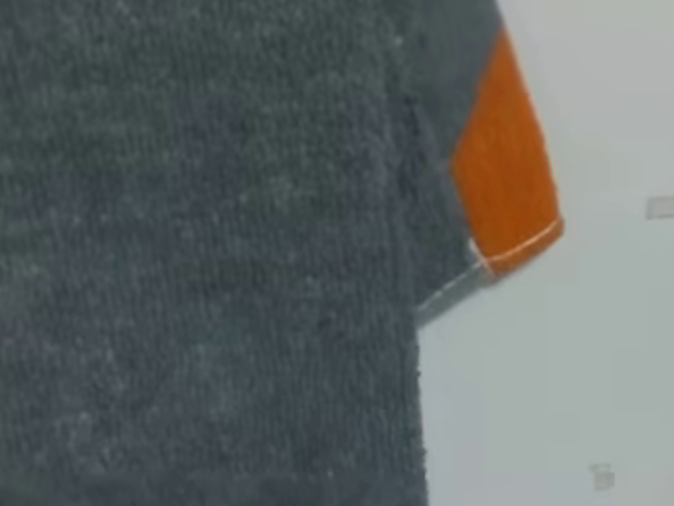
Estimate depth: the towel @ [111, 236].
9.3 inches.

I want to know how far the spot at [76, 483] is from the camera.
9.7 inches.

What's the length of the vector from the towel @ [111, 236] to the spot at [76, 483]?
2.0 inches.

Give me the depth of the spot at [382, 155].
9.6 inches.

